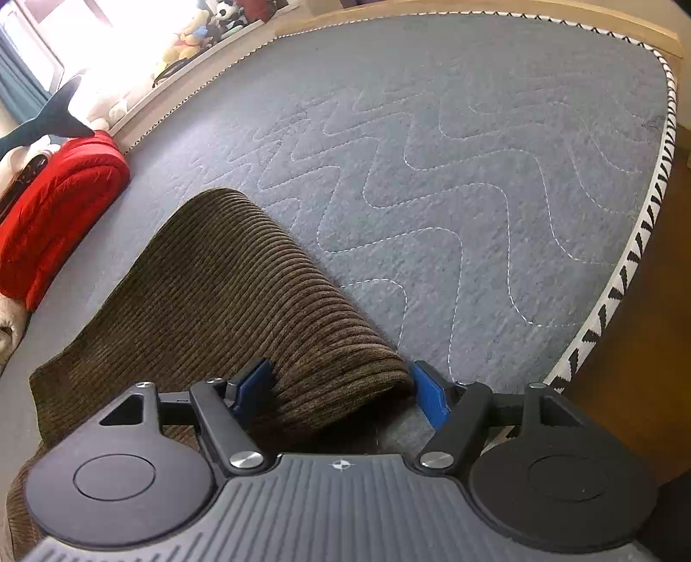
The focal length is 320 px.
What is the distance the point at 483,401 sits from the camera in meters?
0.083

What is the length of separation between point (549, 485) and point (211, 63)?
1.589m

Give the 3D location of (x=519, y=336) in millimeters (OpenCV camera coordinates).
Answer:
(99, 25, 160)

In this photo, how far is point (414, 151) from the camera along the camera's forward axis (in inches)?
11.24

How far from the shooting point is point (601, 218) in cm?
16.8

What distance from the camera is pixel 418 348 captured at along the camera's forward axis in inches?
7.17

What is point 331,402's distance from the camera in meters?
0.137

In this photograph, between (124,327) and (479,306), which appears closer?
(479,306)

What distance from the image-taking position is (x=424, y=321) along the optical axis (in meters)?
0.191

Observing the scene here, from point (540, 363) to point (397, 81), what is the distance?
1.372ft

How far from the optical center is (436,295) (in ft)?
0.647

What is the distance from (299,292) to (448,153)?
19.4 centimetres

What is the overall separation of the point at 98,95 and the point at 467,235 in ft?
5.125

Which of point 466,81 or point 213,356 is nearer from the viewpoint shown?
point 213,356

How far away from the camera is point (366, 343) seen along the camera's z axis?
14.9cm

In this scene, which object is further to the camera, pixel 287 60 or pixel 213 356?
pixel 287 60

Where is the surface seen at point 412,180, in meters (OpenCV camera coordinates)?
(0.060, -0.096, 0.265)

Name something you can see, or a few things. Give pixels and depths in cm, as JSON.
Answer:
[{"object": "pants", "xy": [225, 281], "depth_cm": 20.7}]
